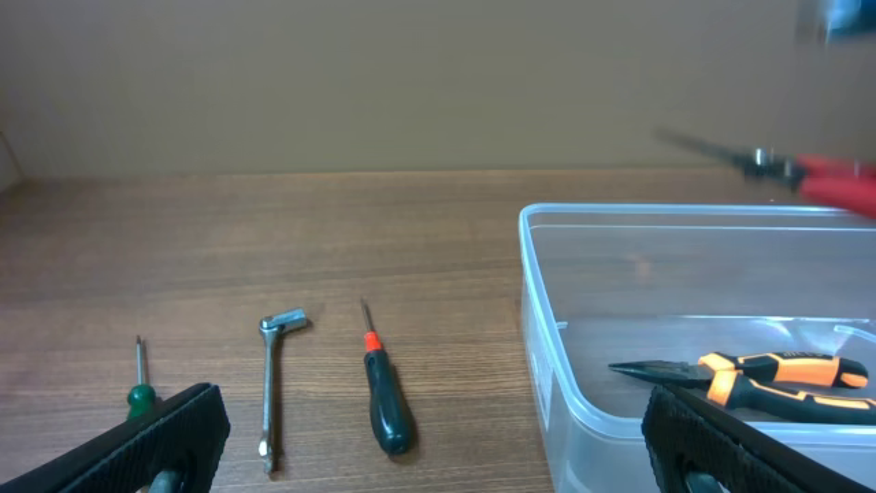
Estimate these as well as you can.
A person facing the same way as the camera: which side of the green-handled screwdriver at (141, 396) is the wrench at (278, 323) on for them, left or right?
right
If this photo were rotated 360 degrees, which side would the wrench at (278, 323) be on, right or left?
left
